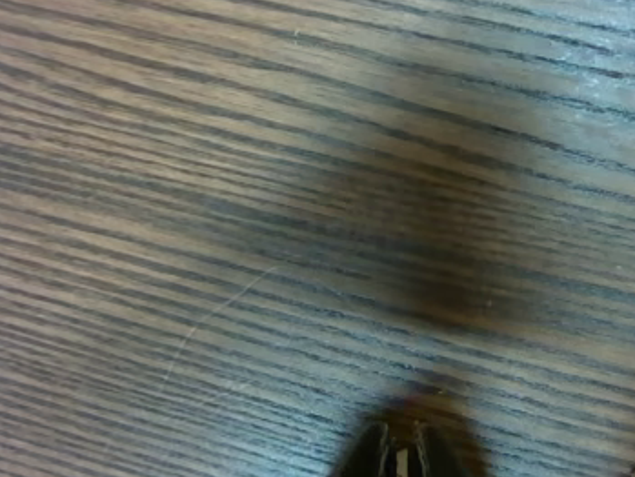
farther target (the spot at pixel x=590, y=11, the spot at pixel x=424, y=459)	spot at pixel x=590, y=11
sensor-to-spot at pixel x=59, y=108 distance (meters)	0.14
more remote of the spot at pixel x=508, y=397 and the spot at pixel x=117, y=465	spot at pixel x=117, y=465
